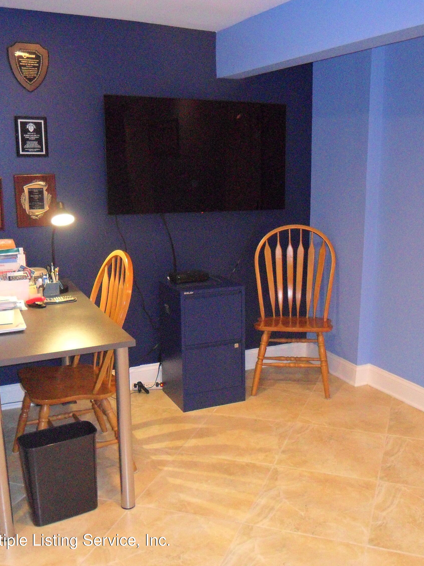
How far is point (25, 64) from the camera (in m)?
3.277
